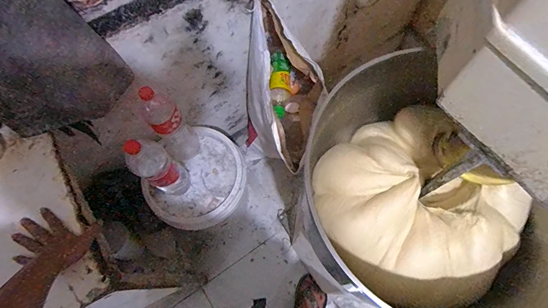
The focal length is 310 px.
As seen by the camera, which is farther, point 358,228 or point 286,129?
point 286,129

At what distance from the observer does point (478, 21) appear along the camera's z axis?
1.099ft

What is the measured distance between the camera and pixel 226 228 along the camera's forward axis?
128.5 centimetres

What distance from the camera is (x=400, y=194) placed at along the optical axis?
625mm

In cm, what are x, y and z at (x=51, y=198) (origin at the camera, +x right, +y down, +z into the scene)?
(-41.8, 8.3, 58.9)

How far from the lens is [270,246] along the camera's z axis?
1.246m

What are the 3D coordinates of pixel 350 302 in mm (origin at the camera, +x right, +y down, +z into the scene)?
(275, 533, 1128)

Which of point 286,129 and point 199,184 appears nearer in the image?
point 286,129

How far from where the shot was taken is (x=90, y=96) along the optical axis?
676 mm

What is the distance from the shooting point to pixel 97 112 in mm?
708

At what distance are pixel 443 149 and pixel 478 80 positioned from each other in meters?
0.296

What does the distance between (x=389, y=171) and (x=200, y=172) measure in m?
0.580

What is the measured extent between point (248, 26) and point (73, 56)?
42.2cm

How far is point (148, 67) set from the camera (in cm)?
76.1

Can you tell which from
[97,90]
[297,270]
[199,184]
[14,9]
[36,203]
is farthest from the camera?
[297,270]

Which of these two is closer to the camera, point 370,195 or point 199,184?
point 370,195

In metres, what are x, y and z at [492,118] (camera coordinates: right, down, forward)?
(0.254, -0.041, 0.366)

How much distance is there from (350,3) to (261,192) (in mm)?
781

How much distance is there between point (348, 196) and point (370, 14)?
0.782 m

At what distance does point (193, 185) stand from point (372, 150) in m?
0.560

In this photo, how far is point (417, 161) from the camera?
638 mm

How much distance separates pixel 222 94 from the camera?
1032 millimetres

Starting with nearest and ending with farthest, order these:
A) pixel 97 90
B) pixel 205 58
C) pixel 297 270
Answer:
pixel 97 90 → pixel 205 58 → pixel 297 270
